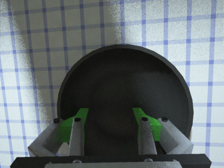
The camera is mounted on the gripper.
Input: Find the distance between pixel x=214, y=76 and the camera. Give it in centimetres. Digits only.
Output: 11.9
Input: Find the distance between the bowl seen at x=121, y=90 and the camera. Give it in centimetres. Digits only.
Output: 12.7
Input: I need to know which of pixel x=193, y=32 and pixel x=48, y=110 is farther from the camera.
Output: pixel x=48, y=110
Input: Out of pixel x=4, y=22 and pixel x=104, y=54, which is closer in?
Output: pixel x=104, y=54
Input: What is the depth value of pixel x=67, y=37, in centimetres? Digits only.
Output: 13.2
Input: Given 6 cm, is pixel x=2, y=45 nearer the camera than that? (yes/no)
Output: no
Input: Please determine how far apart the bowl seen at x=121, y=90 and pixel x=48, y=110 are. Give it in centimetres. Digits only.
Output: 8.3
